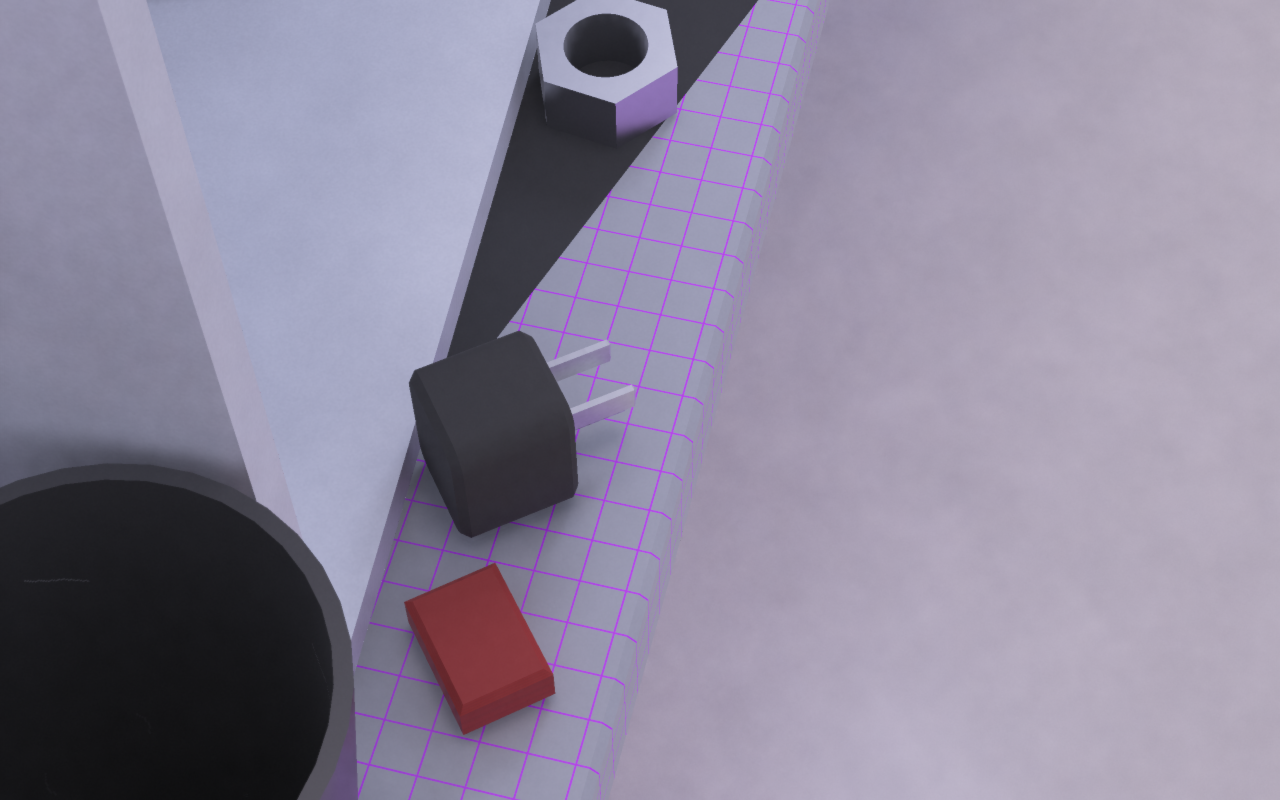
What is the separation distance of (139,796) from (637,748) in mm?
964

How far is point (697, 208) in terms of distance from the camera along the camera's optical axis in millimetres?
507

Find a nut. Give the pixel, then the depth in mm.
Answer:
[607,98], 503 mm

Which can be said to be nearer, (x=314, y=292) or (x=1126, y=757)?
(x=314, y=292)

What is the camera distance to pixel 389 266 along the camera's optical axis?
1.590 feet

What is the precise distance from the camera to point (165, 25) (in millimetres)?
525

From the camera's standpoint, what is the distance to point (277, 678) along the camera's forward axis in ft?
1.210

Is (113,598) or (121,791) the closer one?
(113,598)

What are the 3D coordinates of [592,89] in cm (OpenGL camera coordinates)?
(-1.1, 7.3, -50.5)

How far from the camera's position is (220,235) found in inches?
19.28

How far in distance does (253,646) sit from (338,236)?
148mm

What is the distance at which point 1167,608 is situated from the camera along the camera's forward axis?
55.33 inches

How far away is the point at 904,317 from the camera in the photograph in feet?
5.030

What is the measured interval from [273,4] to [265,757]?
21.1 centimetres

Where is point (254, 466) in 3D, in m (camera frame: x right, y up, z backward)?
(-0.062, -0.011, -0.344)

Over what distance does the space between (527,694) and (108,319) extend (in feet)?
0.497

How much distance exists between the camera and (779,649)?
4.565 ft

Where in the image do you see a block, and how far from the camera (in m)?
(480, 648), 0.432 m
